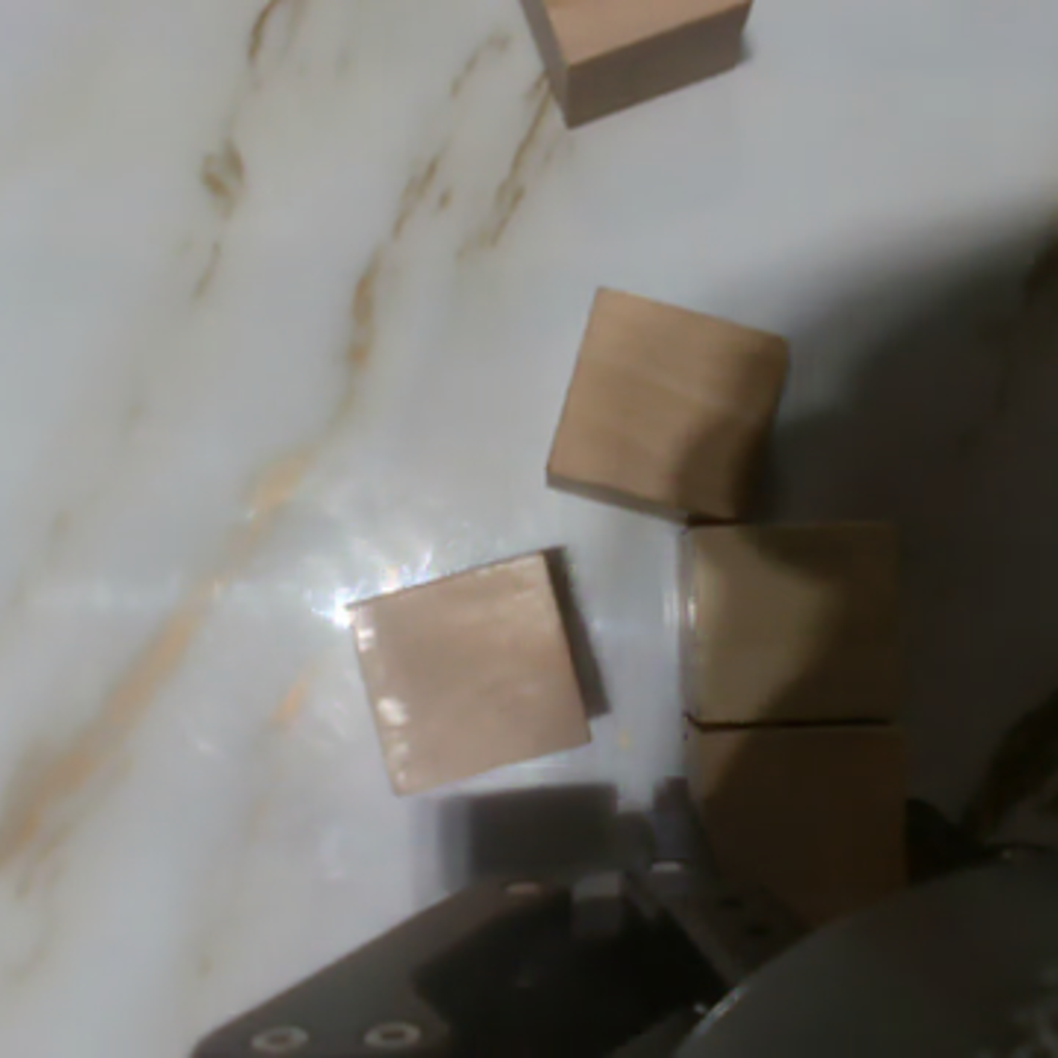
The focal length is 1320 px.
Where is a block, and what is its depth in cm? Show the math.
Location: (674, 395)
Edges: (570, 383), (765, 439)
Span in the image = sqrt((765 - 570)**2 + (439 - 383)**2) = 203 px
Real span ~ 3.0 cm
Depth = focal length * real span / span in the image = 1320 * 3.0 / 203 = 19.5 cm
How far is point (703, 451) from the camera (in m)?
0.196
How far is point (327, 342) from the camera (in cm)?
22.6
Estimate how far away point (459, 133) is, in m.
0.228
